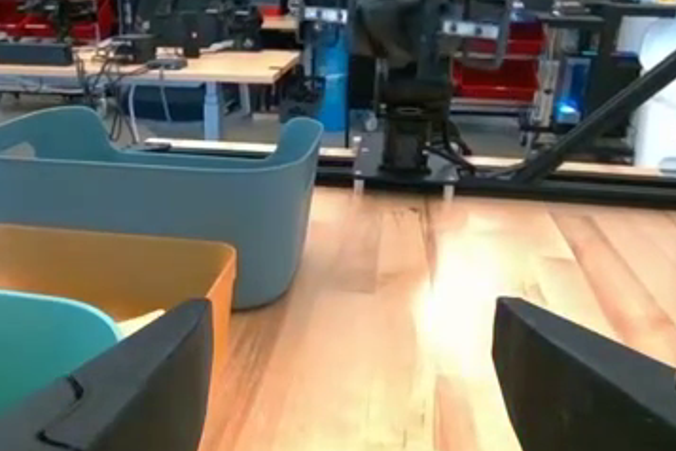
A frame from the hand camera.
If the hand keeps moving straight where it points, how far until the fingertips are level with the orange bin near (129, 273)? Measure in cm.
31.0
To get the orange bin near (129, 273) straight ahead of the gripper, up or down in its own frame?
down
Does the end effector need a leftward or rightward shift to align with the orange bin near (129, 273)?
left
